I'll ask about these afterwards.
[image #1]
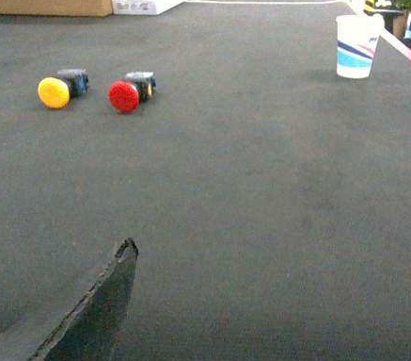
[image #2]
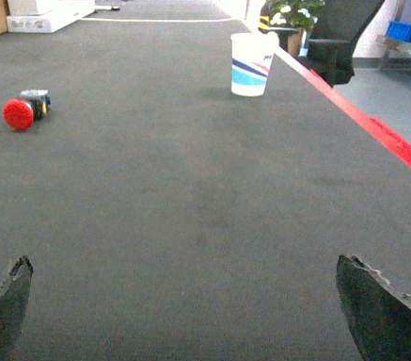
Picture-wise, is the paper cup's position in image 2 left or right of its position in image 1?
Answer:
Left.
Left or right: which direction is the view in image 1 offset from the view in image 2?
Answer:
Left.
